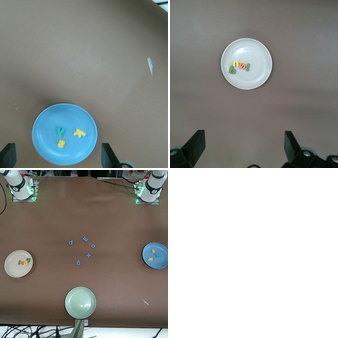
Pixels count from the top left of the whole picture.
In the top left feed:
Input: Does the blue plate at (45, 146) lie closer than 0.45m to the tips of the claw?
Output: Yes.
